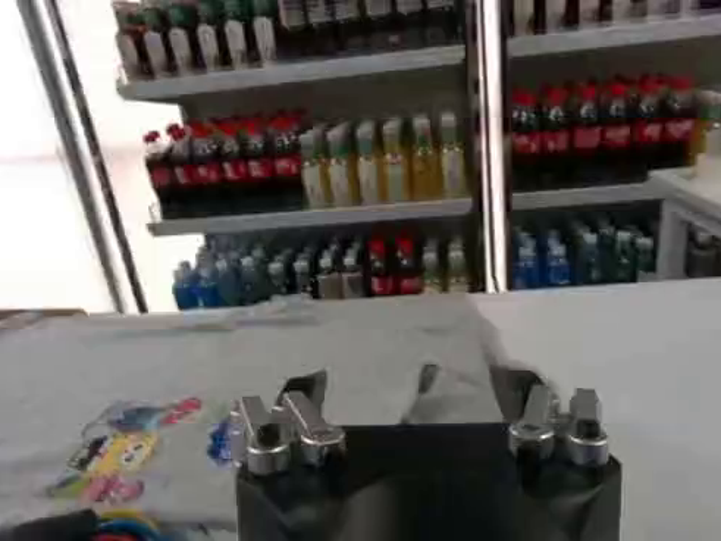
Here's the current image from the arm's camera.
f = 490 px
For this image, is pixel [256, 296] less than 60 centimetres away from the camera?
no
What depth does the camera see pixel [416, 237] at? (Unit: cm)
around 140.5 centimetres
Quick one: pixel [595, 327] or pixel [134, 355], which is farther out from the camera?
pixel [134, 355]
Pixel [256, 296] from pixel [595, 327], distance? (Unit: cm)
around 111.2 centimetres
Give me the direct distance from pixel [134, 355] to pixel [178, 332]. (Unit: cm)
around 4.8 centimetres
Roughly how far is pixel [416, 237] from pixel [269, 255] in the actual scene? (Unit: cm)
around 43.7 centimetres
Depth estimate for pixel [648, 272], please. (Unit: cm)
around 118.6 centimetres
